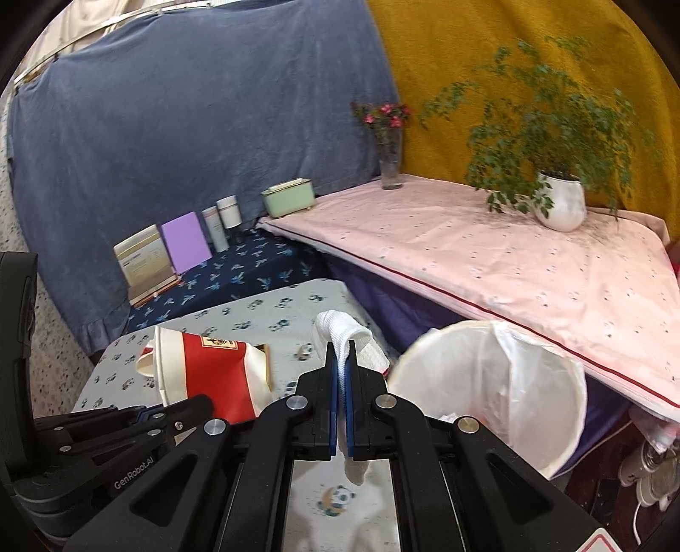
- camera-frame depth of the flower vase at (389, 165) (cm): 107
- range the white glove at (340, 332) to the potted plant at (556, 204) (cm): 65
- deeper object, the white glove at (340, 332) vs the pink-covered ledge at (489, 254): pink-covered ledge
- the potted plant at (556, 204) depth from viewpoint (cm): 45
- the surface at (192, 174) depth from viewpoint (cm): 87
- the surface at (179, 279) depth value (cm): 83
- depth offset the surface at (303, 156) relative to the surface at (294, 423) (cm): 99
